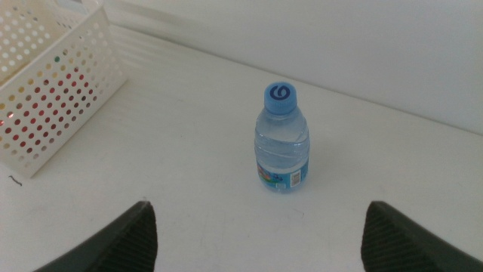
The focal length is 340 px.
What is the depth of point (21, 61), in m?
0.589
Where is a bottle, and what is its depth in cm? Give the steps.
Position in the image: (283, 141)
Edges: (254, 136), (309, 136)
Apparent size = 309 − 254 = 55 px
Physical size ≈ 5.8 cm
Depth = focal length × physical size ÷ apparent size = 340 × 5.8 ÷ 55 = 35.9 cm
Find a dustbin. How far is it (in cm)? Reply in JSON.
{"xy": [52, 83], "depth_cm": 46.5}
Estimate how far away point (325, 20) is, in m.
0.459
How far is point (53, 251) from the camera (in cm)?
42.5
